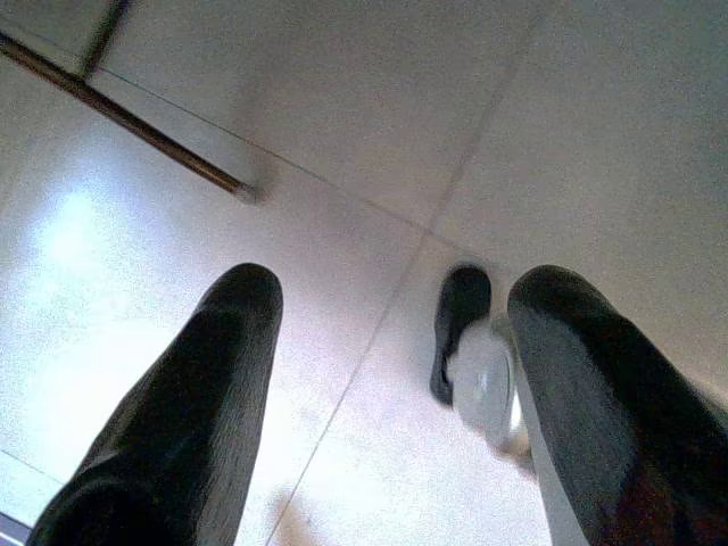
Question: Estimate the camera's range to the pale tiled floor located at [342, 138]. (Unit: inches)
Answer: approximately 24.5 inches

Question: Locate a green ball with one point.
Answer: not in this picture

